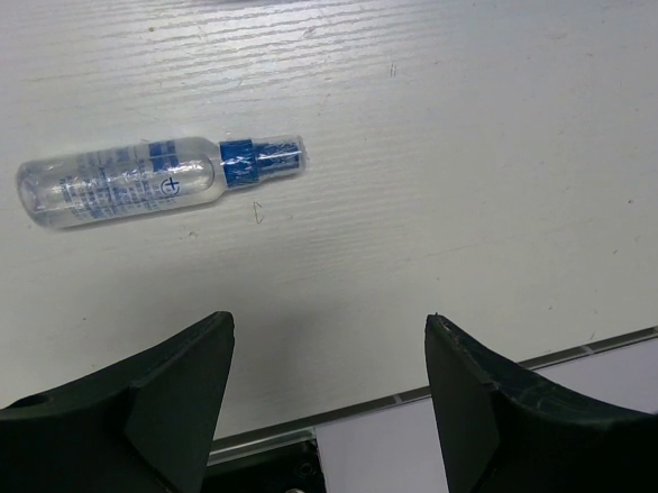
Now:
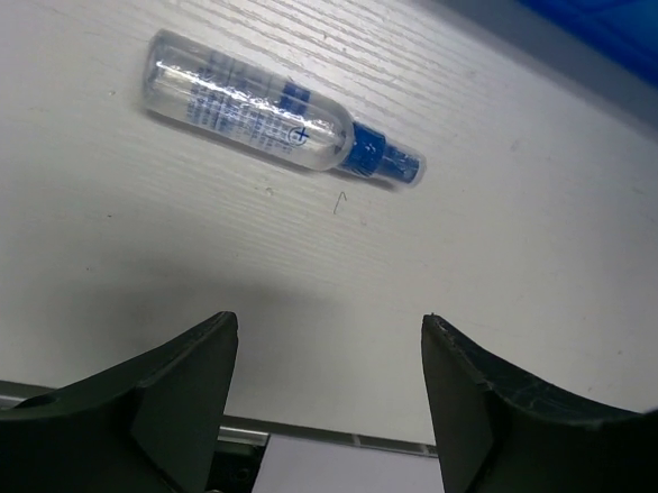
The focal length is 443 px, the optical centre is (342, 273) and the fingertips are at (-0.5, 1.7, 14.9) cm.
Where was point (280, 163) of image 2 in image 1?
[185, 209]
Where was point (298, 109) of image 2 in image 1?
[170, 161]
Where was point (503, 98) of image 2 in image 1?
[356, 34]
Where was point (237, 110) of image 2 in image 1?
[109, 195]
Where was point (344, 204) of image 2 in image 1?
[262, 211]
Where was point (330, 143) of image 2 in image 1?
[205, 175]
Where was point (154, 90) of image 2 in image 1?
[43, 214]
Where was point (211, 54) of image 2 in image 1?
[74, 158]
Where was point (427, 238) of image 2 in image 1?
[356, 199]
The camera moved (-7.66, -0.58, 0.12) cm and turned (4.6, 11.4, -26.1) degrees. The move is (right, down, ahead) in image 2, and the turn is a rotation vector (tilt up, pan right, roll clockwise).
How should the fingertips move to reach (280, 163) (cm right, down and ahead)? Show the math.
Match in image 1: (185, 209)
Lens distortion: small
With the camera's turn undone = (185, 209) rotated by (-4.6, -11.4, 26.1) degrees = (125, 152)
Parallax in x = 125 - 280 = -155 px
Pixels from centre = 125 - 342 = -217 px
Depth = (focal length × move right - pixels from centre × move ahead) / parallax = (443 × (-7.66) - (-217) × 0.12) / (-155) = (-3393.38 - (-26.04)) / (-155) = -3367.34 / (-155) = 21.7 cm
Right of the camera = (x - centre x) × depth / focal length = (280 - 342) × 21.7 / 443 = -3.0 cm
Down from the camera = (y - centre y) × depth / focal length = (163 - 273) × 21.7 / 443 = -5.4 cm
Offset = (right, down, depth) - fingertips = (-3.0, -5.4, 21.7) - (-0.5, 1.7, 14.9) = (-2.5, -7.1, 6.8) cm
Is that point where the fingertips would close? no
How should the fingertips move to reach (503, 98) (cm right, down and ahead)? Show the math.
Match in image 1: (356, 34)
Lens distortion: small
With the camera's turn undone = (356, 34) rotated by (-4.6, -11.4, 26.1) degrees = (363, 89)
Parallax in x = 363 - 503 = -140 px
Pixels from centre = 363 - 342 = 21 px
Depth = (focal length × move right - pixels from centre × move ahead) / parallax = (443 × (-7.66) - 21 × 0.12) / (-140) = (-3393.38 - 2.52) / (-140) = -3395.9 / (-140) = 24.3 cm
Right of the camera ≈ 8.9 cm
Down from the camera ≈ -9.7 cm
Offset = (right, down, depth) - fingertips = (8.9, -9.7, 24.3) - (-0.5, 1.7, 14.9) = (9.4, -11.4, 9.4) cm
Is that point where the fingertips would close? no
